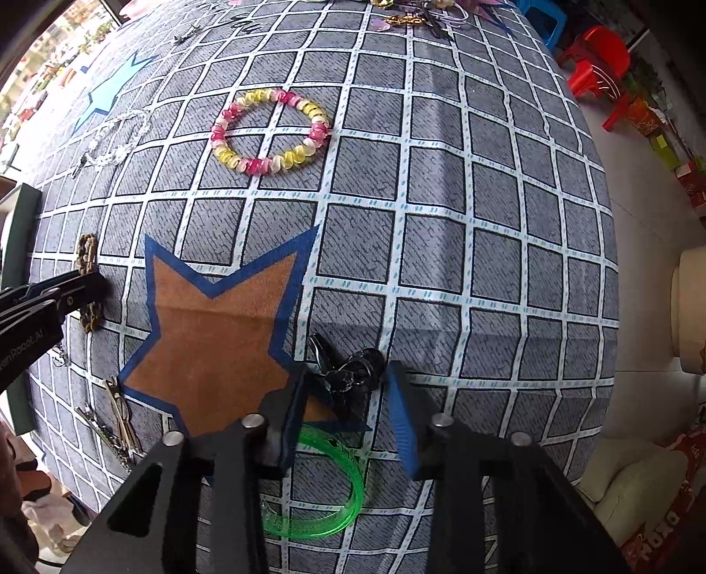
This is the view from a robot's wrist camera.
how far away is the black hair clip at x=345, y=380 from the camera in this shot around 0.113 m
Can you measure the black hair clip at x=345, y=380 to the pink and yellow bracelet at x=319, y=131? around 0.129 m
